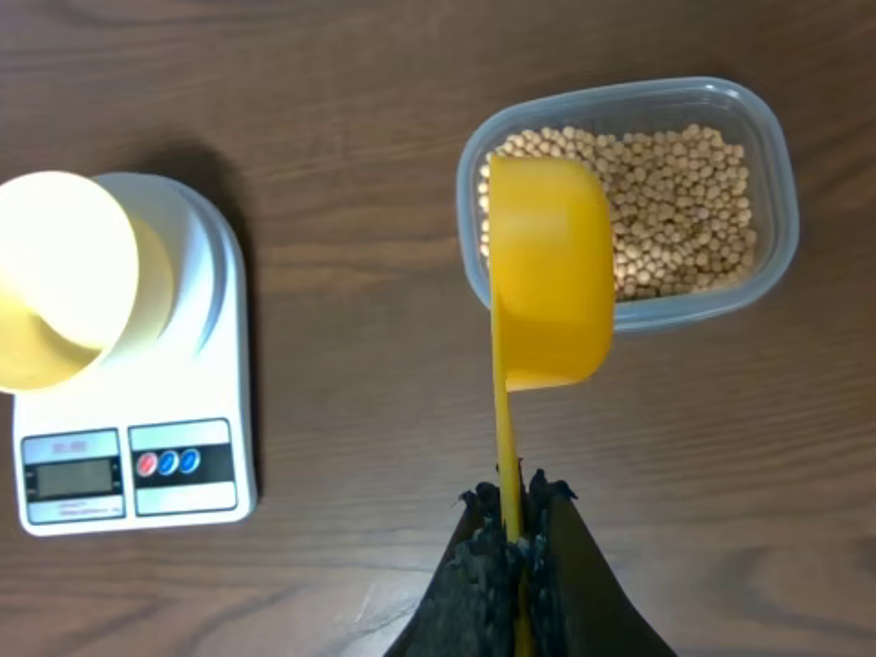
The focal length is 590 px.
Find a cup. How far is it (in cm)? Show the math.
Location: (55, 283)
Edge pixels: (4, 185), (88, 369)
Size in the image = √((88 − 4)² + (369 − 185)²) = 202 px
True size ≈ 10.8 cm
Depth = focal length × true size / size in the image = 590 × 10.8 / 202 = 31.5 cm
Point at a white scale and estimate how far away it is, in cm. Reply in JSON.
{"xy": [132, 438], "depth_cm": 35.6}
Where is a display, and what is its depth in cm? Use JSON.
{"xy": [79, 477], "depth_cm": 36.0}
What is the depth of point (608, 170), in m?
0.306
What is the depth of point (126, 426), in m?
0.357
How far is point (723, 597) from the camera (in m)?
0.320
